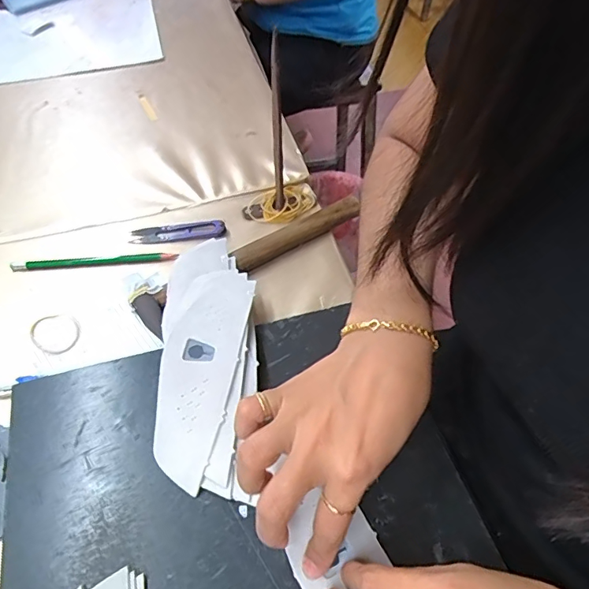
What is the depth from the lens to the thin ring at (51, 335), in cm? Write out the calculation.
Edge pixels: (29, 334), (80, 334)
True span across the line of sight: about 4.7 cm
Apparent span = 80 - 29 = 51 px
Focal length: about 470 px
Distance from the camera = focal length * true span / apparent span = 470 * 4.7 / 51 = 43.3 cm
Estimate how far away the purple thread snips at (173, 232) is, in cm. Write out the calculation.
Edge pixels: (131, 239), (226, 227)
True span across the line of sight: about 10.2 cm
Apparent span = sqrt((226 - 131)^2 + (239 - 227)^2) = 96 px
Distance from the camera = focal length * true span / apparent span = 470 * 10.2 / 96 = 49.9 cm
